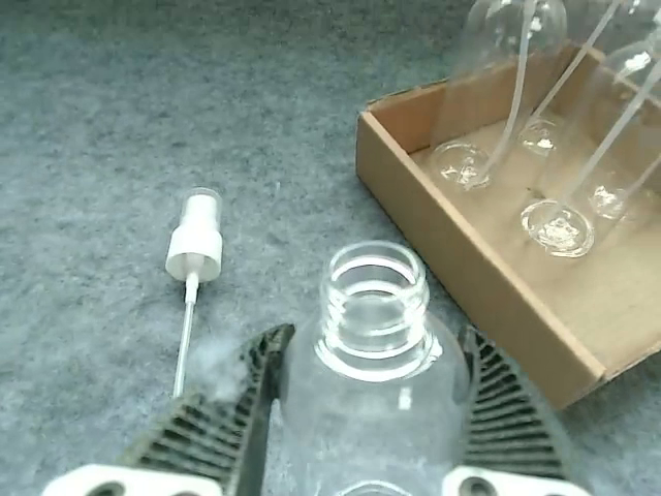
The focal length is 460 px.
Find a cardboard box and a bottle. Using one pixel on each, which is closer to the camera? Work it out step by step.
Cardboard box: at (576, 320), depth: about 20.9 cm
Bottle: at (375, 384), depth: about 9.9 cm
Comparison: 9.9 < 20.9
Closer: bottle
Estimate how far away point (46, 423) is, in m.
0.170
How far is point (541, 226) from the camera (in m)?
0.240
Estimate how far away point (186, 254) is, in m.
0.193
